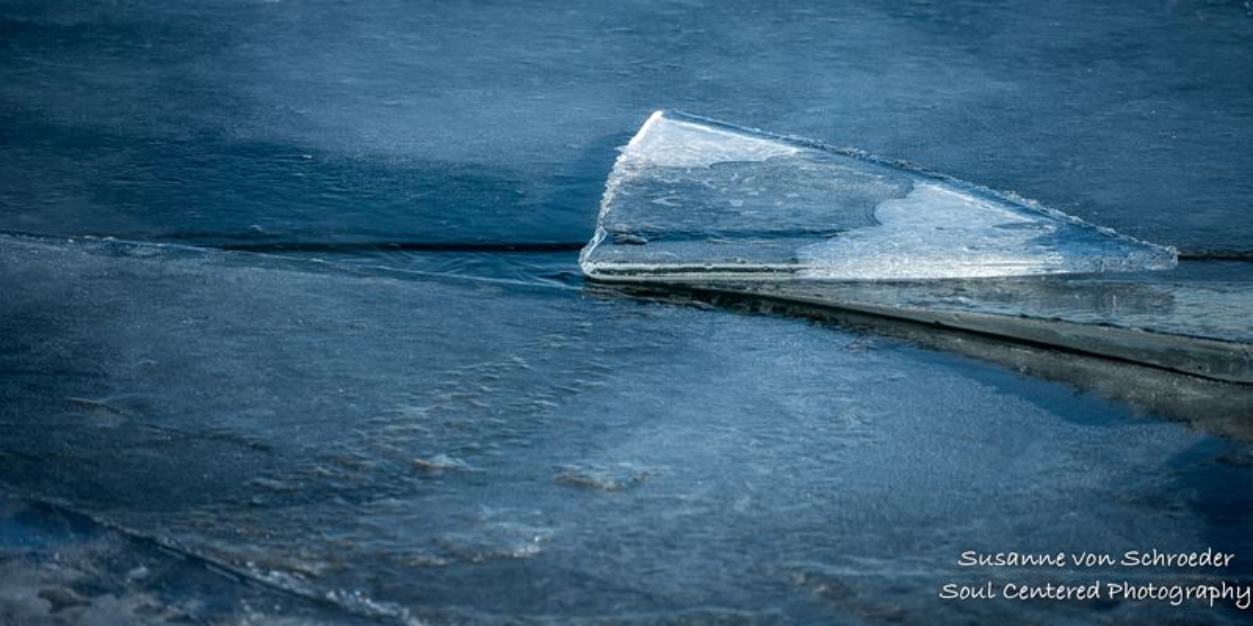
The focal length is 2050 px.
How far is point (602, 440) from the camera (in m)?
1.794
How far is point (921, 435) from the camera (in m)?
1.816
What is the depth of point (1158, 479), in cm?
175.1
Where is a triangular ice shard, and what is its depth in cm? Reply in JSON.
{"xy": [824, 215], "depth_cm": 222.3}
